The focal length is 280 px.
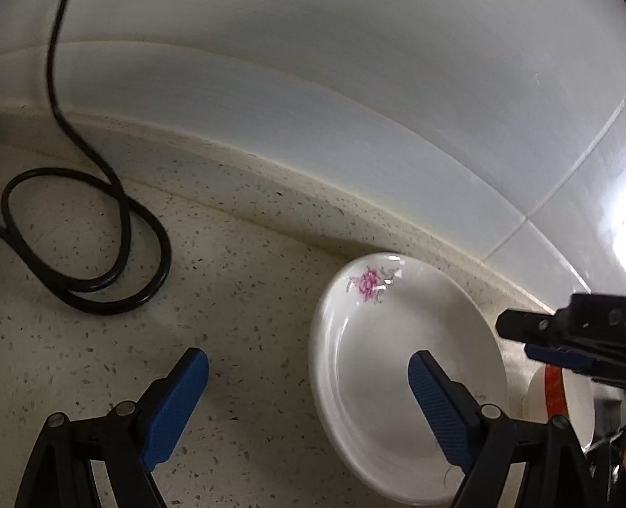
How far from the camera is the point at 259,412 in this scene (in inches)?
4.36

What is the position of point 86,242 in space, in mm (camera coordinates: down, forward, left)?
(-9, 118, 125)

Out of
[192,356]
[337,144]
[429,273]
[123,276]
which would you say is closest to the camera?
[192,356]

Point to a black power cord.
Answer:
[84, 253]

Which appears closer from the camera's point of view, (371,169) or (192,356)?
(192,356)

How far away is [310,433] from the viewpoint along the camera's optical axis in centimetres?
11.5

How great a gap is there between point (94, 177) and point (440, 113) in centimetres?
21.0

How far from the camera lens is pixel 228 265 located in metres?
0.15

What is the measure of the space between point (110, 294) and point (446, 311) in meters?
0.21

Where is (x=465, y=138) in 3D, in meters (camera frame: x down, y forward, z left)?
(-0.063, 0.125, -0.081)

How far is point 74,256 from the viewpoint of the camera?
0.361 ft

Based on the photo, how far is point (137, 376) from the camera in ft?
0.32

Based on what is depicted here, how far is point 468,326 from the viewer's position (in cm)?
18.9

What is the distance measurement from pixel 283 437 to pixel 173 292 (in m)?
0.09

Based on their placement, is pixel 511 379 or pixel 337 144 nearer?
pixel 337 144

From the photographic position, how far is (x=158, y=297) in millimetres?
122

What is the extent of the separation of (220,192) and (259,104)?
5.9 cm

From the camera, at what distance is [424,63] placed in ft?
0.33
